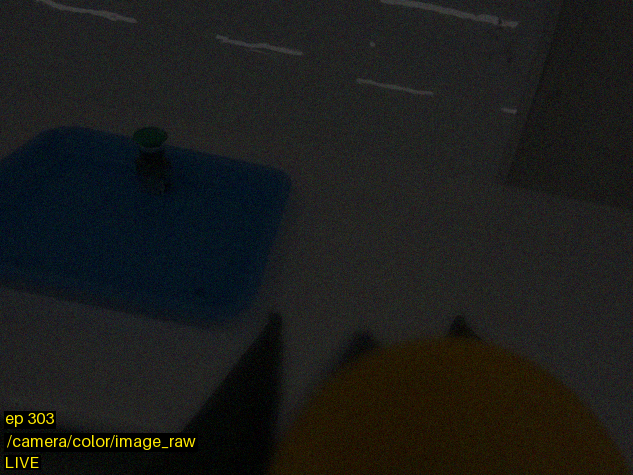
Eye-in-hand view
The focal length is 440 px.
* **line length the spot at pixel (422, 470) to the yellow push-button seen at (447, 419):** 8 millimetres
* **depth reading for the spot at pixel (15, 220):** 468 millimetres
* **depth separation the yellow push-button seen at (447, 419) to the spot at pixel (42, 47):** 627 millimetres
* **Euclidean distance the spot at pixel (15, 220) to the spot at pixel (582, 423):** 544 millimetres
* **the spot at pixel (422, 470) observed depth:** 60 millimetres
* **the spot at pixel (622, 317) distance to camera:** 512 millimetres
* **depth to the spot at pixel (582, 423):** 68 millimetres
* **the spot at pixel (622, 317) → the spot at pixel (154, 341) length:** 527 millimetres
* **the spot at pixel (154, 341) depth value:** 382 millimetres
